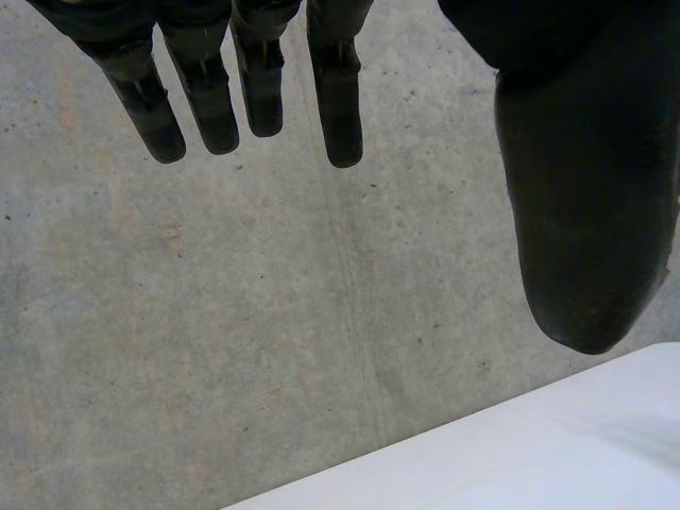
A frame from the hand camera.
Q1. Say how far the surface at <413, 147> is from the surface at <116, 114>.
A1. 46.5 cm

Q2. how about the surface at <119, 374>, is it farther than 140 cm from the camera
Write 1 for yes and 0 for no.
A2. 0

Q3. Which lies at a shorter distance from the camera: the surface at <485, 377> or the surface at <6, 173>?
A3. The surface at <6, 173>

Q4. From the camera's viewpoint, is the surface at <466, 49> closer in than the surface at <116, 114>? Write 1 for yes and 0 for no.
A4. 0

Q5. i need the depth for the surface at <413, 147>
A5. 72.3 cm

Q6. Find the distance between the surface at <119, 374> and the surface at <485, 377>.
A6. 59.3 cm

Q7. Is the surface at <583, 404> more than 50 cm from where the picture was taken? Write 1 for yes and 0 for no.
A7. 1

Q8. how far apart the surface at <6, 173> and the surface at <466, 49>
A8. 75.9 cm

